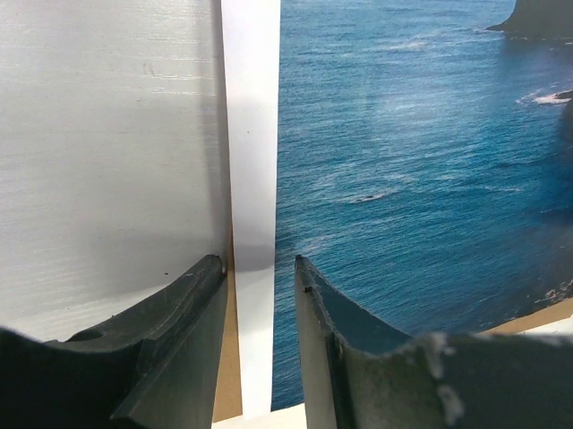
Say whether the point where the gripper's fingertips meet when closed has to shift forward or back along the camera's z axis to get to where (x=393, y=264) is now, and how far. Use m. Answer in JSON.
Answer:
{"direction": "forward", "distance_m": 0.039}

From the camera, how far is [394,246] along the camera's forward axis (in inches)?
7.11

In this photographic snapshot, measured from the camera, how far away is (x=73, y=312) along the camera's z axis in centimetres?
13.4

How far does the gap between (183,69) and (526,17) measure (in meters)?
0.124

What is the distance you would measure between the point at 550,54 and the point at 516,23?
27 mm

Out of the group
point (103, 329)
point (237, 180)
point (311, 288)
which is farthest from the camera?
point (237, 180)

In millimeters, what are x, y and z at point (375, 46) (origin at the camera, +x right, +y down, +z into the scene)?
(28, -53, 123)

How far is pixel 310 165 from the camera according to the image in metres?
0.137

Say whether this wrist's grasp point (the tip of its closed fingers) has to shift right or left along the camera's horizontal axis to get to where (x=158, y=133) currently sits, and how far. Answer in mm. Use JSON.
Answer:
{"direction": "left", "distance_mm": 27}

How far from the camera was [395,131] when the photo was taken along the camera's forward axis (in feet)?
0.476

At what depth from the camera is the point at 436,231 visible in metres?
0.188

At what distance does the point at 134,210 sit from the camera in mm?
123

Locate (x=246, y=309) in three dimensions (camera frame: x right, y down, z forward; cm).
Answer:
(-1.7, 4.0, 16.3)

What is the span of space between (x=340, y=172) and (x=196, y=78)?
62 millimetres

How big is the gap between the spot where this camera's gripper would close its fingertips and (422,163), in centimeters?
7.8

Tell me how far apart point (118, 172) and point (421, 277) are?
157 mm

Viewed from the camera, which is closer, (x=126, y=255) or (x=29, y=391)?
(x=29, y=391)

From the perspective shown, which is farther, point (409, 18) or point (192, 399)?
point (409, 18)

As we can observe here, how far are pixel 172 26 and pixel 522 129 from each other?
15.3cm

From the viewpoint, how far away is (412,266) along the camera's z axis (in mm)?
195

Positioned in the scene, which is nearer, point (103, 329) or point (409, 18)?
point (103, 329)

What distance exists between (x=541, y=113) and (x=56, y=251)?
0.200 m

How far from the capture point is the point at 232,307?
16.0 cm

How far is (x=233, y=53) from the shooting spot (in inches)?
4.22

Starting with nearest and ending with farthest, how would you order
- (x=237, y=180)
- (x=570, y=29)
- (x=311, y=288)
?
1. (x=311, y=288)
2. (x=237, y=180)
3. (x=570, y=29)

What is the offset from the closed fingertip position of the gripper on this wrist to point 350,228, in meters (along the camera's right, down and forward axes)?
(0.038, -0.013, 0.014)

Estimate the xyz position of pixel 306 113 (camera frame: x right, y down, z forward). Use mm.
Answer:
(6, -32, 126)
